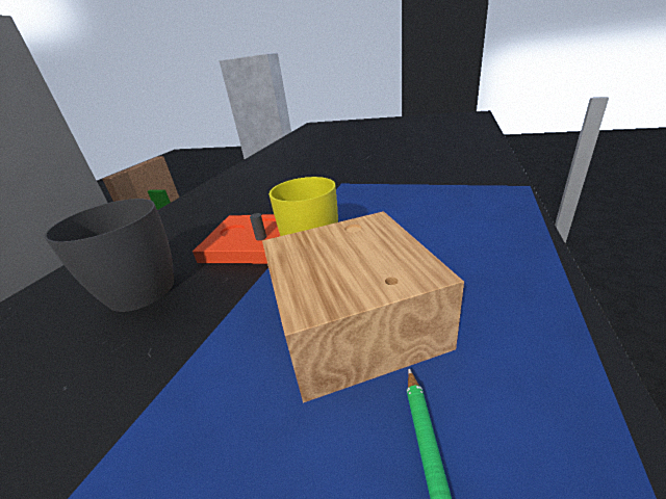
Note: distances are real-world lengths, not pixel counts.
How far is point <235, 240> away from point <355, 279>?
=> 23.0cm
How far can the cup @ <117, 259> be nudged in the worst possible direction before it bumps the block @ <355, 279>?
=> 11.8cm
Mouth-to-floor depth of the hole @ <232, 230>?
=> 0.4cm
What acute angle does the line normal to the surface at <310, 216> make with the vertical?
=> 88°
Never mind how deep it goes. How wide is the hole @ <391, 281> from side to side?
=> 0.9cm
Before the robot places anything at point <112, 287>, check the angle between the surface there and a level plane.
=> 80°
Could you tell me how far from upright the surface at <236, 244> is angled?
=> 90°
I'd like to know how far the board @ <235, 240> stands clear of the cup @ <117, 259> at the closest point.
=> 2.8cm
